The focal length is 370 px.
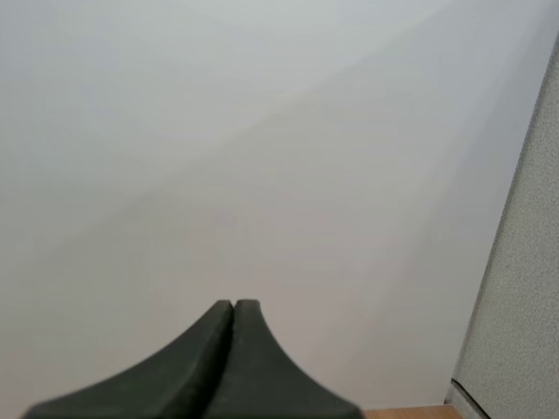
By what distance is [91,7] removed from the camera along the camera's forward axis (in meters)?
0.32

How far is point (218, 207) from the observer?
0.40 m

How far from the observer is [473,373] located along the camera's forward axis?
51.5 centimetres

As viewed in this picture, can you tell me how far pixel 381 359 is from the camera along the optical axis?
50.5 centimetres

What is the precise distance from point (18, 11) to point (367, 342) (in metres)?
0.52

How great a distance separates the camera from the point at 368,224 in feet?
1.43

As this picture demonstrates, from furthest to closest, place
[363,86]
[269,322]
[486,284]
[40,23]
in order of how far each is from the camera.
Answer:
[486,284]
[269,322]
[363,86]
[40,23]

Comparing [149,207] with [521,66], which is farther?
[521,66]

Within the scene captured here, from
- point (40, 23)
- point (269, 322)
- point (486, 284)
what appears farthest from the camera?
point (486, 284)

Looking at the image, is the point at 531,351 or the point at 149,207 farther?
the point at 531,351

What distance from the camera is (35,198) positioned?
1.178 feet

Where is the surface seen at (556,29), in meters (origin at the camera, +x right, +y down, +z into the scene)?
(0.305, -0.198, 0.406)

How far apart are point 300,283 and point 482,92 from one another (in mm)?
302

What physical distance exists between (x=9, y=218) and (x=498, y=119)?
53.8cm

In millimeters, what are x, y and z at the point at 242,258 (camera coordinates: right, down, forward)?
(-42, 56, 419)

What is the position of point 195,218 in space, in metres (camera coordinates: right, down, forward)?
(-0.090, 0.010, 0.395)

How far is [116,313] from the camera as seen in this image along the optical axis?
0.41m

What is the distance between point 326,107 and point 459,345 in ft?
1.29

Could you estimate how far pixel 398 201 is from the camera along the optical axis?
433 millimetres

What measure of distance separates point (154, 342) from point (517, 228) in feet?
1.52

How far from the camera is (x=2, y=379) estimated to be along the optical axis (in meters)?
0.41

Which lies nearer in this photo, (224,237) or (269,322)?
(224,237)

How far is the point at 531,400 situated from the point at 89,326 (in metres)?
0.52
